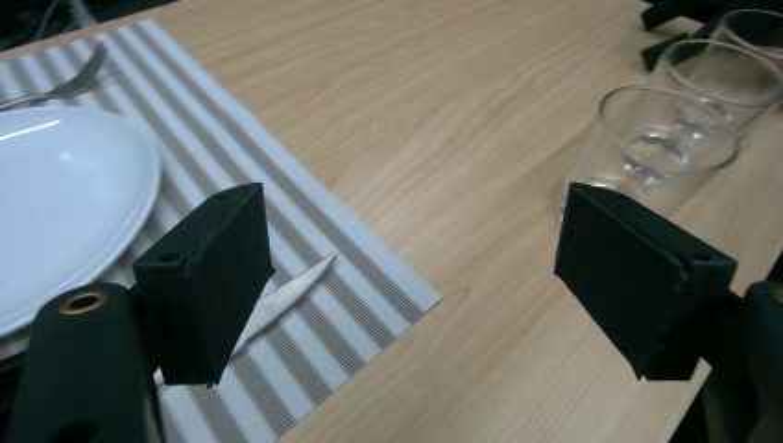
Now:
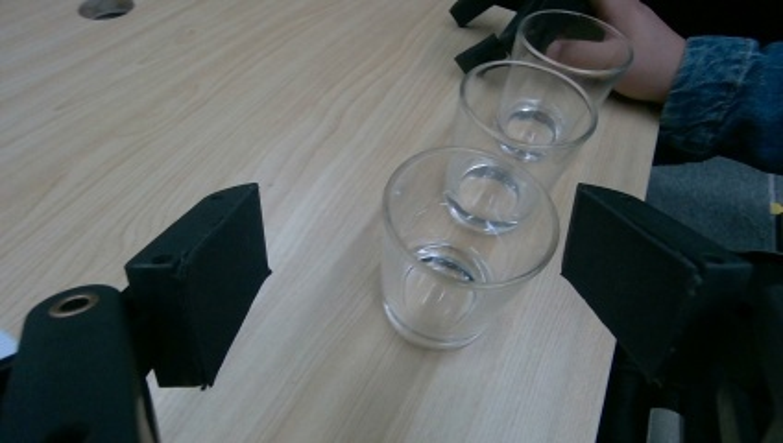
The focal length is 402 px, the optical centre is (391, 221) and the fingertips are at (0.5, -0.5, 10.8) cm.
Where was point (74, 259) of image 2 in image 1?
[337, 134]
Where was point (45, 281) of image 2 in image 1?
[315, 146]
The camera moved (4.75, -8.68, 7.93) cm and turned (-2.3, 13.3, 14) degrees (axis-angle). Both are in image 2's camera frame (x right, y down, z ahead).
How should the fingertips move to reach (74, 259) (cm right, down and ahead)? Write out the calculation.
Same point in image 1: (337, 134)
Lens distortion: small
Corrected for the turn = (337, 134) rotated by (2.3, -13.3, -14) degrees = (213, 139)
Shift in x = 213 - 74 = 139 px
Pixels from centre = 213 - 391 = -178 px
Depth = (focal length * move right - pixels from centre * move ahead) / shift = (402 * 4.75 - (-178) * 7.93) / 139 = (1909.5 - (-1411.54)) / 139 = 3321.04 / 139 = 23.9 cm
Right of the camera ≈ -19.1 cm
Down from the camera ≈ 2.3 cm
Offset = (right, down, depth) - fingertips = (-19.1, 2.3, 23.9) - (0.5, -0.5, 10.8) = (-19.6, 2.8, 13.1) cm
Between the fingers? no
